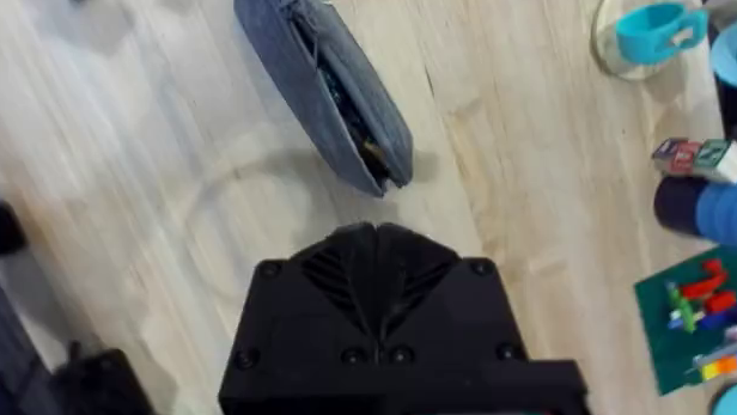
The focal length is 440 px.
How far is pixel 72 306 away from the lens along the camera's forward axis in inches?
16.66

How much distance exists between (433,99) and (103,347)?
410mm

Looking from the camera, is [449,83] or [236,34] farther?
[449,83]

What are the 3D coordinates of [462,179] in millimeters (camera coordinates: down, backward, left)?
(-29, -461, -99)

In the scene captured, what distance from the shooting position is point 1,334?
1.05 metres

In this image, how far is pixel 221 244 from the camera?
0.43 m

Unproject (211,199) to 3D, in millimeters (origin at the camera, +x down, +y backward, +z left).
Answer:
(-8, -426, 152)

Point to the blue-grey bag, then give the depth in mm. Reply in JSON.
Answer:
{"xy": [326, 92], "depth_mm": 333}

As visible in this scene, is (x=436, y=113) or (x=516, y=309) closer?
(x=436, y=113)

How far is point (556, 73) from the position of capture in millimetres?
457

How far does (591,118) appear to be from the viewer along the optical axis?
0.47 m

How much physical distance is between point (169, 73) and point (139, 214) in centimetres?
13.6

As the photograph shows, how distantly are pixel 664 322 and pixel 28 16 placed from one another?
73.8 centimetres

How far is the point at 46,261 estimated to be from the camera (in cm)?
41.2

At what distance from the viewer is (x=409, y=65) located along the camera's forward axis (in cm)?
43.3

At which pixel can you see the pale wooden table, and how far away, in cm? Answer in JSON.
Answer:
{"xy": [141, 151], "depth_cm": 40.9}

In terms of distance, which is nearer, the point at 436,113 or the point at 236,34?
the point at 236,34

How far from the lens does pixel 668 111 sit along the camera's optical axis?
48.5cm

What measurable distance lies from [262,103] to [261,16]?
0.09 m
